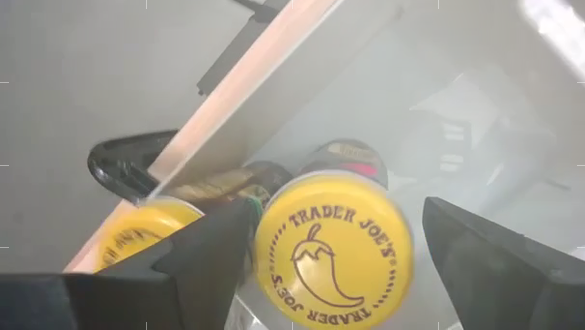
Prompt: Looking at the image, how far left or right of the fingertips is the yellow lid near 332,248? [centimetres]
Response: 0.5 cm left

